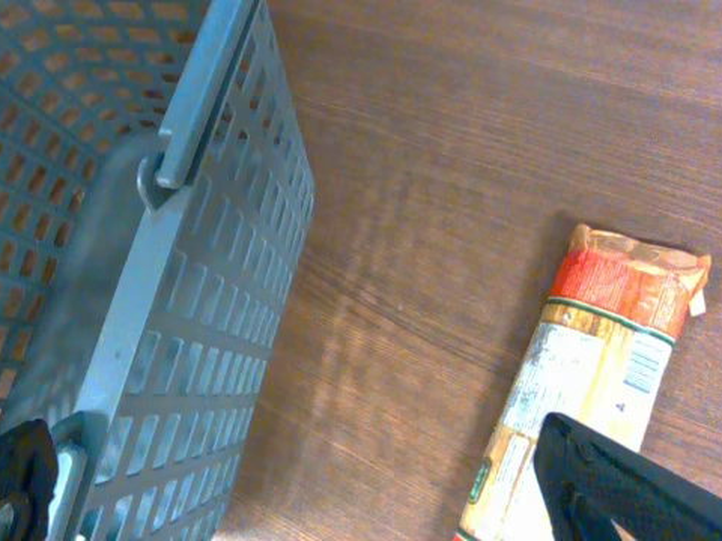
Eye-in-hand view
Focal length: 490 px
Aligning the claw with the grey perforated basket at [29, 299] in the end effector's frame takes 9.8 inches left and 5.9 inches down.
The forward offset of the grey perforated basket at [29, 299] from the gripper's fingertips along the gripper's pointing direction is 12.6 inches.
